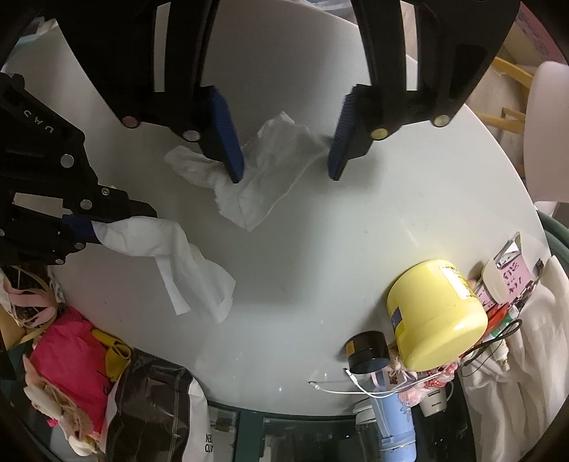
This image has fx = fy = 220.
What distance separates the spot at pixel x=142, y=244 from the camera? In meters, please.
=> It's 0.099m away.
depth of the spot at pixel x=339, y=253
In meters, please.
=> Roughly 0.162m from the viewpoint.
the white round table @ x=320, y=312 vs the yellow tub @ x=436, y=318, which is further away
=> That's the white round table.
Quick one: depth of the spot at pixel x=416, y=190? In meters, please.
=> 0.131m or so.
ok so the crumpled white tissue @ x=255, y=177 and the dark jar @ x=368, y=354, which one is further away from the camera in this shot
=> The dark jar is the farther one.
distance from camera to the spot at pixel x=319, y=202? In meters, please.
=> The camera is 0.140m from the spot at pixel x=319, y=202.
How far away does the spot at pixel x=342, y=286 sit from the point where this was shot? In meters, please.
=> Looks like 0.182m.
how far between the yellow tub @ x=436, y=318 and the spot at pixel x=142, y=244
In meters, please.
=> Around 0.190m, point to point.
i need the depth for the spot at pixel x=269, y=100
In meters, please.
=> Depth: 0.107m.
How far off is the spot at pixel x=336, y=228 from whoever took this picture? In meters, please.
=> 0.151m or so.
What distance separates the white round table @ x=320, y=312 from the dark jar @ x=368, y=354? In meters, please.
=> That's roughly 0.080m.
